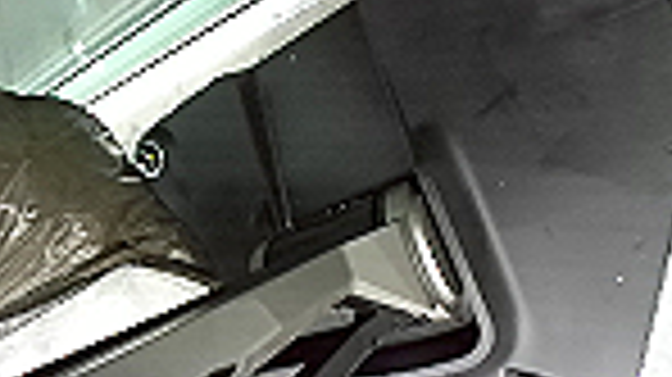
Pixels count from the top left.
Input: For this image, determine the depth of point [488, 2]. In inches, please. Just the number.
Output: 15.2
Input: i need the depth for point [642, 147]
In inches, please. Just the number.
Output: 13.2
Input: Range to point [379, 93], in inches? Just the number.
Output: 16.8
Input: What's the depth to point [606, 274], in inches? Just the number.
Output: 13.5
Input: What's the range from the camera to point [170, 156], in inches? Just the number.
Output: 22.5
